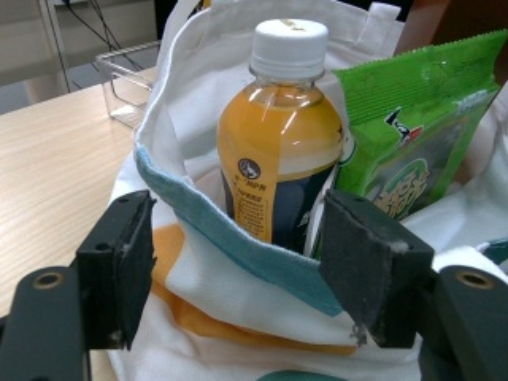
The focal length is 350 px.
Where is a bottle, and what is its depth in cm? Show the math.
Pixel: (280, 127)
Opposite edges: (226, 107), (340, 151)
Apparent size = sqrt((340 - 226)^2 + (151 - 107)^2) = 122 px
Real size: about 5.6 cm
Distance = focal length * real size / apparent size = 350 * 5.6 / 122 = 16.1 cm
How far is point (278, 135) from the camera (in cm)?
14.8
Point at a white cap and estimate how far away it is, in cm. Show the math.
Pixel: (289, 40)
Opposite edges: (253, 49), (326, 49)
Apparent size = 326 - 253 = 73 px
Real size: about 2.9 cm
Distance = focal length * real size / apparent size = 350 * 2.9 / 73 = 13.9 cm
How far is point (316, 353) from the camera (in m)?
0.192
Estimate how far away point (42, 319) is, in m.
0.055
